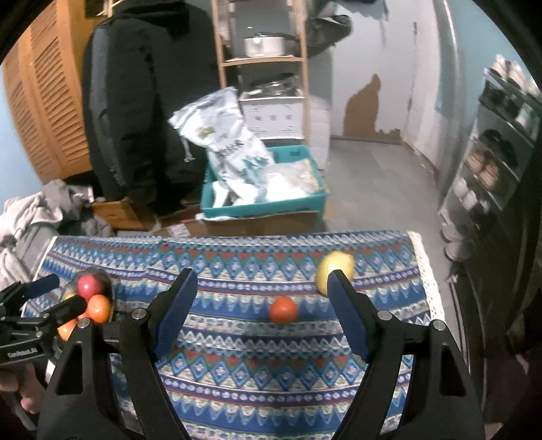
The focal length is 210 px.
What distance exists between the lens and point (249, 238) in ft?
1.40

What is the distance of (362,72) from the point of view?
1.09 metres

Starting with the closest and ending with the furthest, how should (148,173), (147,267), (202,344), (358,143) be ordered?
(202,344) → (147,267) → (148,173) → (358,143)

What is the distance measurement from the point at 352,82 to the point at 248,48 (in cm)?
98.8

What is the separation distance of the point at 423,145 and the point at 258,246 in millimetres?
1640

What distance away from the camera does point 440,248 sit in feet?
2.46

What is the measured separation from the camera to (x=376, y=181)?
1124 millimetres

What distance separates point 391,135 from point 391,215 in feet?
3.11

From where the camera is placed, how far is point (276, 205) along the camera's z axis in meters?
0.55

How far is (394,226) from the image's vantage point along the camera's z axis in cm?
88.2

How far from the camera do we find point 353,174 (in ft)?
3.89

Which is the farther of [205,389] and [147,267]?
[147,267]

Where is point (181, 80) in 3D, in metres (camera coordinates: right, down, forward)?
(-0.243, -0.416, 0.493)

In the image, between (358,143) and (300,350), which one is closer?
(300,350)

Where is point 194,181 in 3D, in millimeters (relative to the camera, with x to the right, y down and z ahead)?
(-233, -131, 691)

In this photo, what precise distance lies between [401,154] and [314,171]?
125.6 cm

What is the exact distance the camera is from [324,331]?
12.21 inches

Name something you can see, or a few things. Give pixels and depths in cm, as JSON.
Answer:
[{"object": "bowl", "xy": [108, 288], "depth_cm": 35.3}, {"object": "lemon", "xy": [338, 261], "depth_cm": 32.5}, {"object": "red-orange fruit", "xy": [283, 310], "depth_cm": 31.1}]
